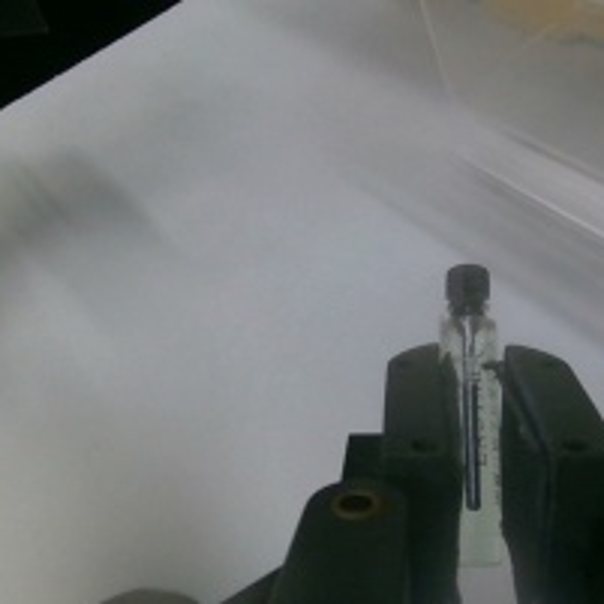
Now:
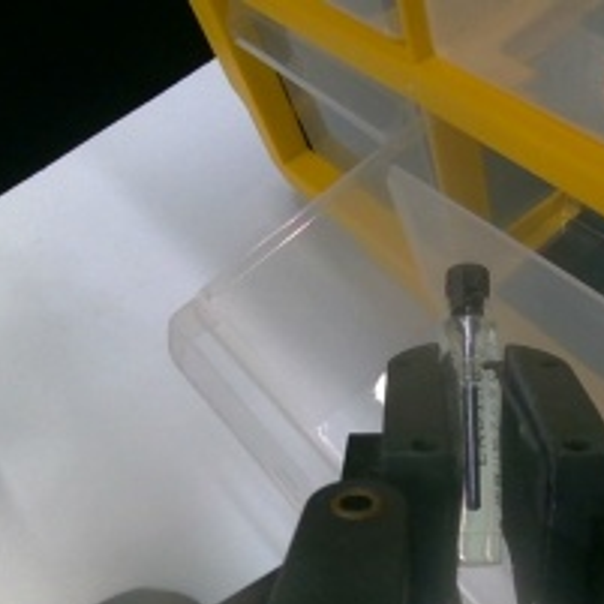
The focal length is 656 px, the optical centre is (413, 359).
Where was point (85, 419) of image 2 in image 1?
[226, 163]
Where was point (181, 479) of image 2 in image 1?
[323, 190]
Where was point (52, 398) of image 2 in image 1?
[192, 155]
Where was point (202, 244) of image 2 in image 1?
[326, 32]
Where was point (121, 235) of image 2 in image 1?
[247, 39]
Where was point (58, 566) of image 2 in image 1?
[210, 265]
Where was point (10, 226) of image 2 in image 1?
[141, 49]
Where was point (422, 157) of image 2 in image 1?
out of view
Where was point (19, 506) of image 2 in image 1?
[168, 230]
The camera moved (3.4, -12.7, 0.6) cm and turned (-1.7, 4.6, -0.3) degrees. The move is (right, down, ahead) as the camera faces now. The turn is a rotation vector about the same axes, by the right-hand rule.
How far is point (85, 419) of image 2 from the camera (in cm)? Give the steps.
Same point in image 1: (226, 163)
Lens distortion: small
Without the rotation = (226, 163) rotated by (1.7, -4.6, 0.3) degrees = (167, 135)
Disparity in y = 135 - 419 = -284 px
Pixels from centre = 135 - 359 = -224 px
Depth = (focal length * move down - pixels from centre * move ahead) / disparity = (656 * (-12.7) - (-224) * 0.6) / (-284) = (-8331.2 - (-134.4)) / (-284) = -8196.8 / (-284) = 28.9 cm
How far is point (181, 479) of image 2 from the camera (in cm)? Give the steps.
Same point in image 1: (323, 190)
Lens distortion: small
Without the rotation = (323, 190) rotated by (1.7, -4.6, 0.3) degrees = (269, 166)
Disparity in y = 166 - 479 = -313 px
Pixels from centre = 166 - 359 = -193 px
Depth = (focal length * move down - pixels from centre * move ahead) / disparity = (656 * (-12.7) - (-193) * 0.6) / (-313) = (-8331.2 - (-115.8)) / (-313) = -8215.4 / (-313) = 26.2 cm
